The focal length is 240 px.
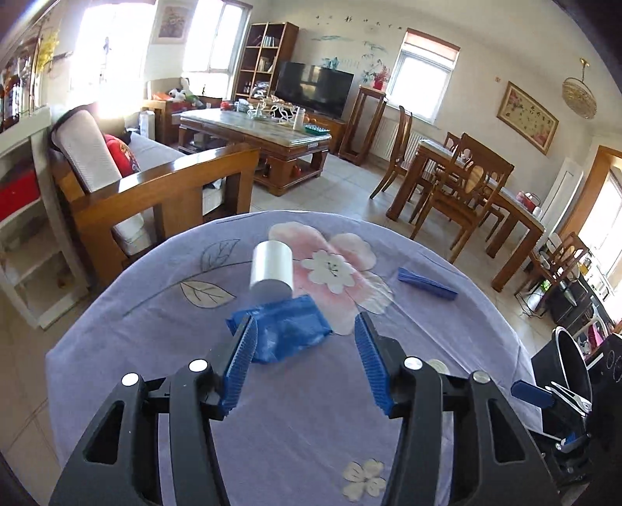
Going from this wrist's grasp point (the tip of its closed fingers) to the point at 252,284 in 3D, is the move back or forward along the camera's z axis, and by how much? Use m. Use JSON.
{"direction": "forward", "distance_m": 0.067}

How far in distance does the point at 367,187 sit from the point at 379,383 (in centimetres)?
266.6

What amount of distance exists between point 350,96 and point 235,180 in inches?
116.70

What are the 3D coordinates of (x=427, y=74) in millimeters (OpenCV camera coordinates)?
(1741, -2652, 2313)

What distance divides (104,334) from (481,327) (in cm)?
43.5

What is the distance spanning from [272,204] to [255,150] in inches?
29.62

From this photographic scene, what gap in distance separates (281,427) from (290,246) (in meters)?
0.20

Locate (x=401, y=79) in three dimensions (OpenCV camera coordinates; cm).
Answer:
(139.9, -263.7, 255.4)

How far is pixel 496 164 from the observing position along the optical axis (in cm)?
110.2

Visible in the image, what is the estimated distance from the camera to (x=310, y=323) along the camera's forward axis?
0.20m

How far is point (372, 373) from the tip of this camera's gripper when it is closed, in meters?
0.06

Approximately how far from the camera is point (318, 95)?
9.615 ft

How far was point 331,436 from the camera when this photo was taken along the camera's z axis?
0.14 meters

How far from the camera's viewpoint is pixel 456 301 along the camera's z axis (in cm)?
29.3

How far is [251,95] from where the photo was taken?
3.29m

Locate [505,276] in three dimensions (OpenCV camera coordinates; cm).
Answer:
(187.7, 14.6, 167.4)

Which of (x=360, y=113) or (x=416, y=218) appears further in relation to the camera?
(x=360, y=113)

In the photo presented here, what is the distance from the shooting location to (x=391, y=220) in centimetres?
205.4

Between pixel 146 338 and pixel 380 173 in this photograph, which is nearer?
pixel 146 338

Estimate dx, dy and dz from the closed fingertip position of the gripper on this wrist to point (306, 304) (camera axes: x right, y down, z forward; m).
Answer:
(0.002, 0.004, 0.080)

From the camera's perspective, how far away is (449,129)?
2.55 m

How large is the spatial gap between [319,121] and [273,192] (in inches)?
71.30

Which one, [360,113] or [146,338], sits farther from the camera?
[360,113]

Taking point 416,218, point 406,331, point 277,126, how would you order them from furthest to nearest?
1. point 416,218
2. point 277,126
3. point 406,331

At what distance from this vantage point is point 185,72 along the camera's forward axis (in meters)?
2.42

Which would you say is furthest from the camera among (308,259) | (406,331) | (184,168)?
(184,168)

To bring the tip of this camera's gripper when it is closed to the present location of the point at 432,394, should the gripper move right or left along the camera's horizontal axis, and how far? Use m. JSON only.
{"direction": "right", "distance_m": 0.039}
